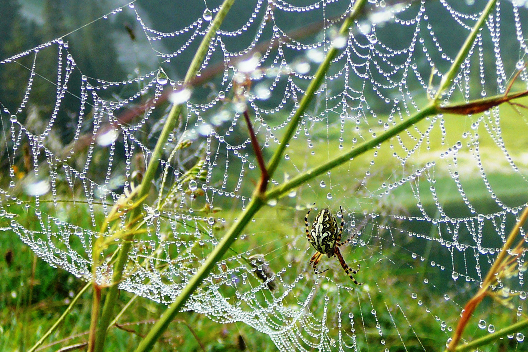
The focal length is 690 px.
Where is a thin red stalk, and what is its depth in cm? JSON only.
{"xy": [258, 155], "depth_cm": 15.3}
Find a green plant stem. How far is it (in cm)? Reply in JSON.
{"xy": [349, 154], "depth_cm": 15.4}
